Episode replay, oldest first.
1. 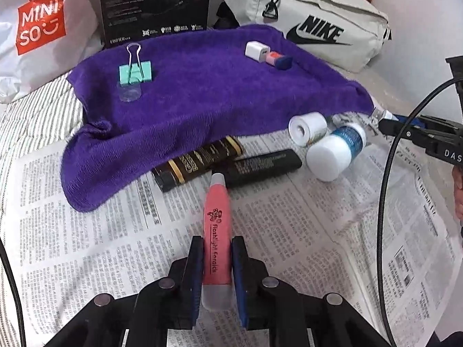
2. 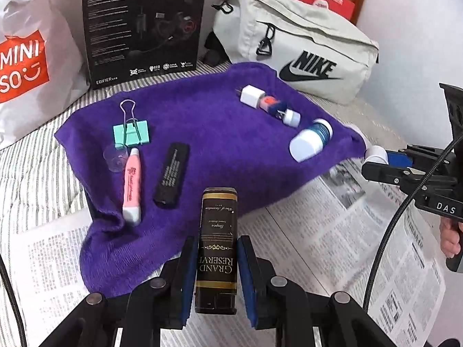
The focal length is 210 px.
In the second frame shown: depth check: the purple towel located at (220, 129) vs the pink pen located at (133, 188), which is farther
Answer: Probably the purple towel.
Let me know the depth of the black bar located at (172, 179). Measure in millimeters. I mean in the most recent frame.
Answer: About 197 mm.
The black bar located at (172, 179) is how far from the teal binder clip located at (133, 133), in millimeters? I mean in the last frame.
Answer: About 84 mm, straight-line.
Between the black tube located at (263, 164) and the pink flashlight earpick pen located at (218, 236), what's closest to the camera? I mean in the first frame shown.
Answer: The pink flashlight earpick pen is nearer.
